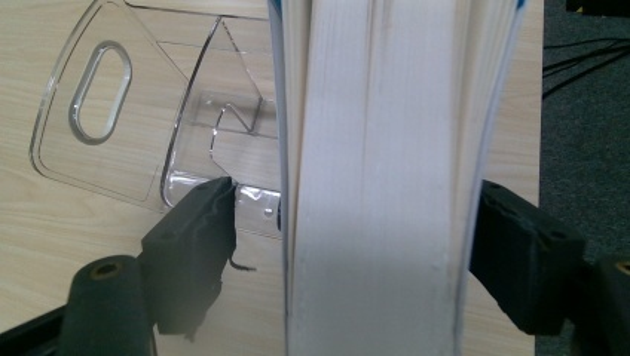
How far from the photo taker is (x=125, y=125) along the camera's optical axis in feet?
1.196

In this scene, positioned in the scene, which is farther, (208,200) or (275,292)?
(275,292)

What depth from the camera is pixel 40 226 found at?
344 millimetres

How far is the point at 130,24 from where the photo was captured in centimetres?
28.6

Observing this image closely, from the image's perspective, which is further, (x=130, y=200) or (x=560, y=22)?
(x=560, y=22)

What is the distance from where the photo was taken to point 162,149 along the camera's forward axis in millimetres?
351

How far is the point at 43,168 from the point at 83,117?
0.071 metres

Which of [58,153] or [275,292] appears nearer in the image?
[275,292]

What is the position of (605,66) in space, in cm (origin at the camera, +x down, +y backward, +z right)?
(-35.7, -102.4, 92.8)

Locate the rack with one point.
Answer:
(112, 111)

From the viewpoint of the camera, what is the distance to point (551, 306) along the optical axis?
2.72 inches

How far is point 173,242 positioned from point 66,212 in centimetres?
36.7

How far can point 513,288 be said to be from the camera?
75mm

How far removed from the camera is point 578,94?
1.013 meters

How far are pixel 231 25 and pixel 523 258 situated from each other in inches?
10.17

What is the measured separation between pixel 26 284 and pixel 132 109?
8.34 inches

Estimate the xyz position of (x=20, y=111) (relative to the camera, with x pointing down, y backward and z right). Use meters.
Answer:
(-0.079, -0.387, -0.355)

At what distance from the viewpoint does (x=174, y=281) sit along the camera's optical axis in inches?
2.66
